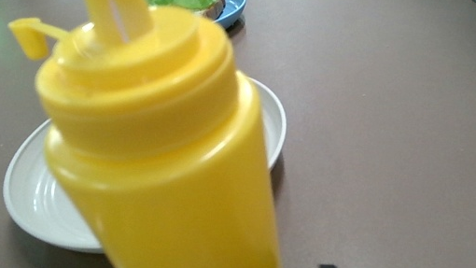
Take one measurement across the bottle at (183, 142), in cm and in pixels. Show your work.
True span ≈ 4.0 cm
Edge pixels: (56, 178), (263, 120)
Span in pixels = √((263 − 56)² + (178 − 120)²) = 215 px
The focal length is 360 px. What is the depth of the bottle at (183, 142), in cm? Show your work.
Distance = focal length × true span ÷ span in pixels = 360 × 4.0 ÷ 215 = 6.7 cm
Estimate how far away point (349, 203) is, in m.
0.227
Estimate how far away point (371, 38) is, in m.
0.415
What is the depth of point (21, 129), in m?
0.336
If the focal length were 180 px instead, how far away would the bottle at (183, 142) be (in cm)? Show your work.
Distance = focal length × true span ÷ span in pixels = 180 × 4.0 ÷ 215 = 3.3 cm
